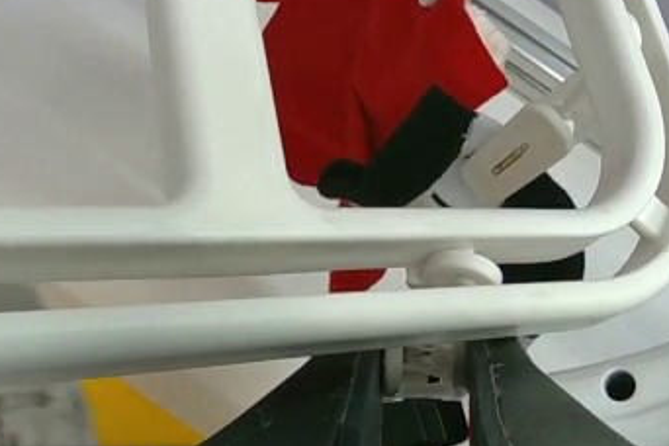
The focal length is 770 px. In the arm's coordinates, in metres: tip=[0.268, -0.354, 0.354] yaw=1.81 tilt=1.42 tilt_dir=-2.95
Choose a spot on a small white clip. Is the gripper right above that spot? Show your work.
Small white clip: pixel (443, 360)
Spot straight below the gripper: (425, 320)
Offset right in the image ≈ -0.002 m
Offset up in the image ≈ -0.015 m
Image right, in the arm's axes = (cos(yaw), sin(yaw)) = (cos(1.81), sin(1.81)) = (-0.237, 0.972)
Image up, in the arm's axes = (-sin(yaw), cos(yaw)) = (-0.972, -0.237)
Move = offset right * image right + offset up * image up = -0.002 * (-0.237, 0.972) + (-0.015) * (-0.972, -0.237) = (0.015, 0.002) m
Target = tip + move = (0.268, -0.354) + (0.015, 0.002) = (0.283, -0.352) m
Length of the move = sqrt(0.015^2 + 0.002^2) = 0.015 m
Lined up (within 0.02 m)? 0.015 < 0.02, so yes
